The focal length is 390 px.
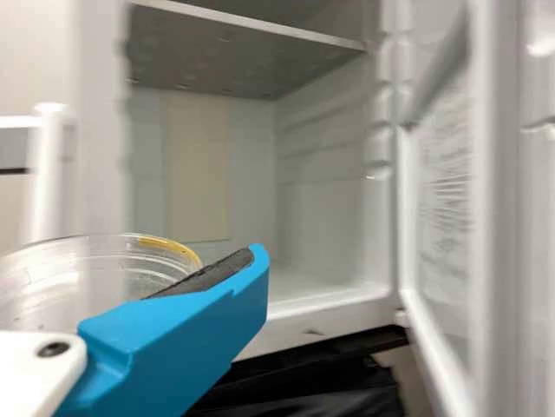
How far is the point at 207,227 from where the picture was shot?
56.9 centimetres

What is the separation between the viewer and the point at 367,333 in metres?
0.393

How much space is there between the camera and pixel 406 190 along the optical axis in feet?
1.285

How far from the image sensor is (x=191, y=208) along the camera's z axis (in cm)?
55.8

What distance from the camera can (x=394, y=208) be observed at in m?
0.399
